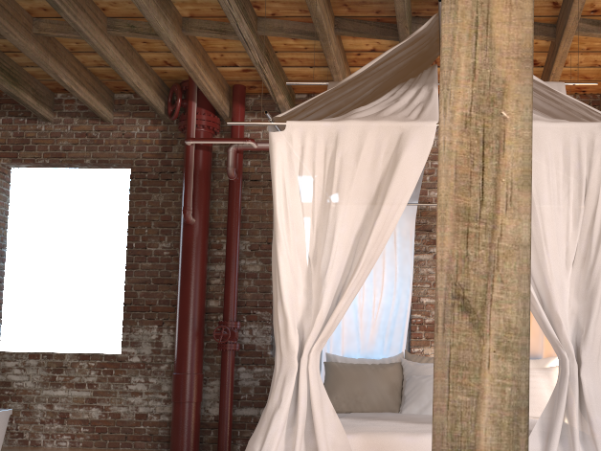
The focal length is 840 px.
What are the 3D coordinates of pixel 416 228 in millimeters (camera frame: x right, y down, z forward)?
(1076, 25, 7785)

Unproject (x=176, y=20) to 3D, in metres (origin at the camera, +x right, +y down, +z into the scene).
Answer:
(-0.92, -1.52, 6.61)

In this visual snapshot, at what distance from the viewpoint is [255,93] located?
8.24m

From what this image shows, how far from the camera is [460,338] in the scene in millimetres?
2475

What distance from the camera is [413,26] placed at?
6.43m

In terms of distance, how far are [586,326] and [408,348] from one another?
3.75m

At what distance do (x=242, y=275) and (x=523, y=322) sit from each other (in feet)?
18.6

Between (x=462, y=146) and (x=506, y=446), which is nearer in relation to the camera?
(x=506, y=446)

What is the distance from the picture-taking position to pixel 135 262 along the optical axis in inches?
323

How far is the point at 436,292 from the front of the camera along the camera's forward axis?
2512 mm

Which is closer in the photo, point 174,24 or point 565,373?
point 565,373

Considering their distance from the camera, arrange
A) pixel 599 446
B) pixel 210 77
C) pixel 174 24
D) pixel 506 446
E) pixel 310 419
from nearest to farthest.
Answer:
1. pixel 506 446
2. pixel 599 446
3. pixel 310 419
4. pixel 174 24
5. pixel 210 77

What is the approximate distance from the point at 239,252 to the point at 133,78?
5.95ft

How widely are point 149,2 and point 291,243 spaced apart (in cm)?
254

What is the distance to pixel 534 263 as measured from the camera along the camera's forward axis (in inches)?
164

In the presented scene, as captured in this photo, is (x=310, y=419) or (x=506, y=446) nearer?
(x=506, y=446)

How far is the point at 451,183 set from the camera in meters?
2.56

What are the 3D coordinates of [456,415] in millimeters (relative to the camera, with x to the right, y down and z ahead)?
(461, 562, 2441)

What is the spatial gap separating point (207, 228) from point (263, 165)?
0.81m

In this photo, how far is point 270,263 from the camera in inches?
314

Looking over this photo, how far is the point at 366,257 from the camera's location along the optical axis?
4.26 metres

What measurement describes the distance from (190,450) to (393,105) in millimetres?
4228

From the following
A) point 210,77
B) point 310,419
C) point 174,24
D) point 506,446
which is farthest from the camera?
point 210,77
